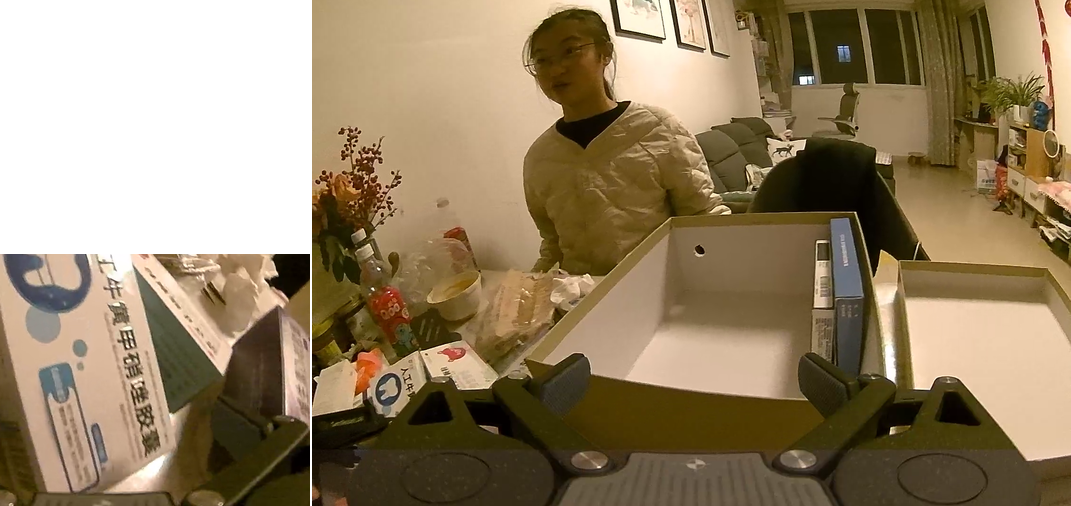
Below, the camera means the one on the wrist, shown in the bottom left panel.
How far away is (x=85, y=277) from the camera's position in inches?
5.65

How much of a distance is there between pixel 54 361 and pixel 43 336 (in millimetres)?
10

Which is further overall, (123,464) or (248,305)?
(248,305)

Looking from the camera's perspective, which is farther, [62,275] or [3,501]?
[62,275]

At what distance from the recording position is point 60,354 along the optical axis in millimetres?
131

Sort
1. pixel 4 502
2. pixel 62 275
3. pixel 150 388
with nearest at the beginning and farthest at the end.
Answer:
pixel 4 502 < pixel 62 275 < pixel 150 388

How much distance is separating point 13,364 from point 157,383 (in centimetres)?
7.6

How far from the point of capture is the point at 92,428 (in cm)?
14.0

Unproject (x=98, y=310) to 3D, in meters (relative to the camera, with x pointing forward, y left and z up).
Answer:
(0.148, 0.024, 0.030)

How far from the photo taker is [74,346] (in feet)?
0.45

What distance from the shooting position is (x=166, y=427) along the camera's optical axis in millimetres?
175

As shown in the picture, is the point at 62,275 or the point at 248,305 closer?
the point at 62,275

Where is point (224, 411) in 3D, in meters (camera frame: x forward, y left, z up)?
(0.130, -0.026, -0.012)

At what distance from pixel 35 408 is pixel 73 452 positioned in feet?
0.08

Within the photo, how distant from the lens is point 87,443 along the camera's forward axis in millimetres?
137

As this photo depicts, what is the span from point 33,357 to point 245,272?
0.30 meters

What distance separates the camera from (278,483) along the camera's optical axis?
0.231 feet

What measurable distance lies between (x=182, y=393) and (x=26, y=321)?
0.10 meters

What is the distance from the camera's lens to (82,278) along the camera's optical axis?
14.2 cm

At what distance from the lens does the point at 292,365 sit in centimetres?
23.7

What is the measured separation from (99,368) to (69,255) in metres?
0.05

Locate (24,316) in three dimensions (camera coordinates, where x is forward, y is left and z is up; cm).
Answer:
(11.9, 4.7, 2.2)

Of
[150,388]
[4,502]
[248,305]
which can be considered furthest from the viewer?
[248,305]
